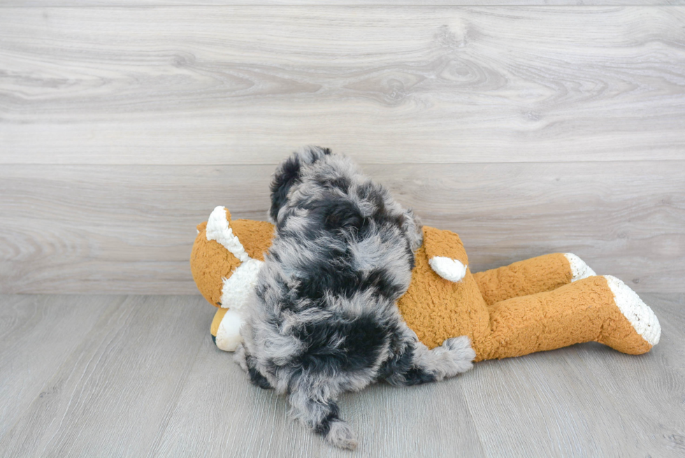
Prompt: between the curly-haired puppy at (x=336, y=294) and the spot at (x=78, y=265) which is further from camera
Tell me briefly.
Response: The spot at (x=78, y=265) is more distant.

Prompt: between the spot at (x=517, y=384) and the spot at (x=676, y=78) which is further from camera
Tell me briefly.
Response: The spot at (x=676, y=78) is more distant.

Prompt: Taking depth into account, what's the distance between the curly-haired puppy at (x=336, y=294) and the tan plush toy at (x=449, y=294)? Answer in cm. Tell me briefly.
Response: Just about 15.0 cm.

